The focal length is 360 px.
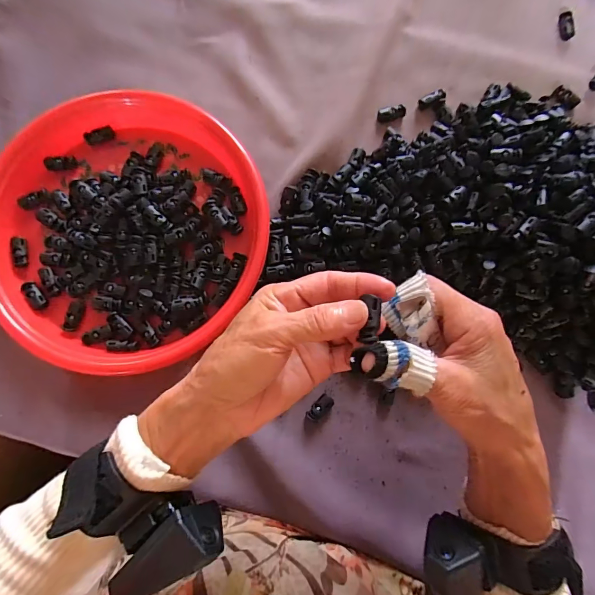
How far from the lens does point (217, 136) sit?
0.346 metres

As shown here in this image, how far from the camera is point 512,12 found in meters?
0.391

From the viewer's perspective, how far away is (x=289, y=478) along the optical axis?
0.323 meters

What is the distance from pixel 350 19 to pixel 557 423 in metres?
0.451

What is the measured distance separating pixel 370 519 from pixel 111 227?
34.9 centimetres

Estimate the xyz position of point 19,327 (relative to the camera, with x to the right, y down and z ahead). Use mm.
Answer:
(-243, 26, 323)

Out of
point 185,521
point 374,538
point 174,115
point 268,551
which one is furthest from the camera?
point 174,115

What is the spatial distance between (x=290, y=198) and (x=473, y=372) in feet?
0.732

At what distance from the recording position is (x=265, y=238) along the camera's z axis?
0.329m

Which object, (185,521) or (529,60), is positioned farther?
(529,60)

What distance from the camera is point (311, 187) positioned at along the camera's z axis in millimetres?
342

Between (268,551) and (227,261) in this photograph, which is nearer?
(268,551)

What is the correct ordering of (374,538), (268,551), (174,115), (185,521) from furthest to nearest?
(174,115) → (374,538) → (268,551) → (185,521)

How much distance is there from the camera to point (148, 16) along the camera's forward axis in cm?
37.7

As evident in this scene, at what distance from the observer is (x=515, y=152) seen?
0.327 meters

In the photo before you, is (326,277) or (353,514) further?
(353,514)

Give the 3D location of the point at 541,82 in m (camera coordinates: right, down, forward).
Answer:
(0.256, -0.225, 0.376)

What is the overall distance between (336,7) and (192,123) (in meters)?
0.203

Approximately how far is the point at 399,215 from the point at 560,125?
17.4 cm

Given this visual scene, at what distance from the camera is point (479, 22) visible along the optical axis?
389 mm

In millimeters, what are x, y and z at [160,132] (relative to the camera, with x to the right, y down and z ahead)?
(-135, -162, 360)

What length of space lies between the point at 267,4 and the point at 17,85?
0.873 feet

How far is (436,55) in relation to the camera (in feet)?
1.255
